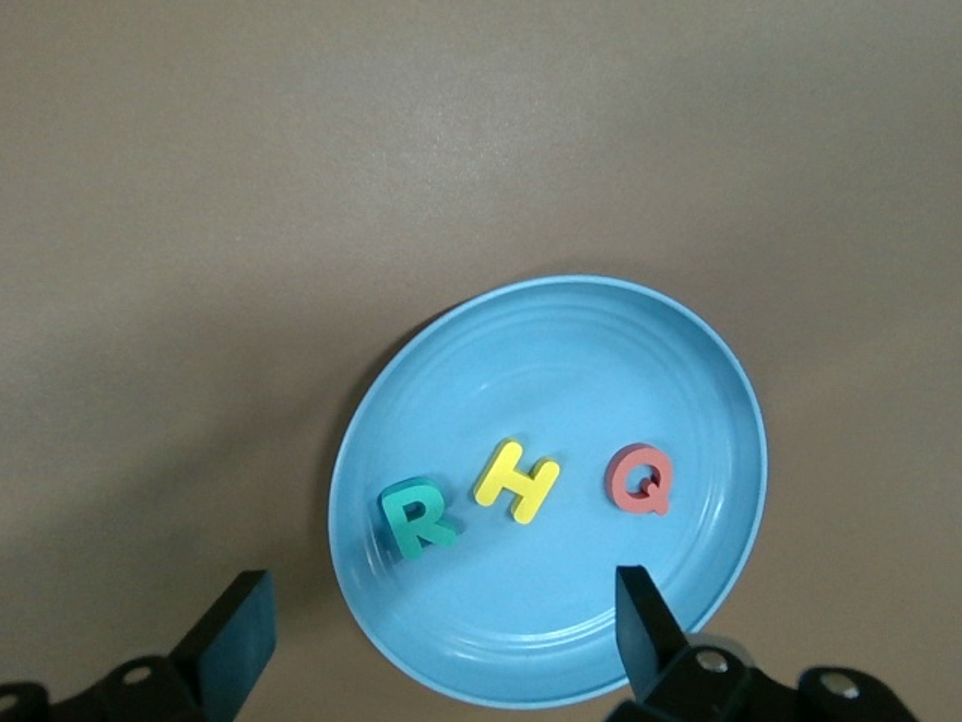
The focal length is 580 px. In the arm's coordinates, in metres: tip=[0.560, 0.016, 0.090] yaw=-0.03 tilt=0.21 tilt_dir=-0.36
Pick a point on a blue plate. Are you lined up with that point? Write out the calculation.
Blue plate: pixel (579, 367)
Going straight down, the gripper lands at: (415, 464)
Gap right in the picture ~ 0.075 m
Gap up in the picture ~ 0.038 m
Picture right, in the arm's axes = (cos(yaw), sin(yaw)) = (cos(-0.03), sin(-0.03)) = (1.000, -0.030)
Picture up, in the arm's axes = (-sin(yaw), cos(yaw)) = (0.030, 1.000)
Move = gap right * picture right + gap up * picture up = 0.075 * (1.000, -0.030) + 0.038 * (0.030, 1.000) = (0.076, 0.036) m
Goal = tip + move = (0.560, 0.016) + (0.076, 0.036) = (0.636, 0.052) m
Length of the move = sqrt(0.076**2 + 0.036**2) = 0.084 m
Lined up (within 0.02 m)? 0.084 >= 0.02, so no
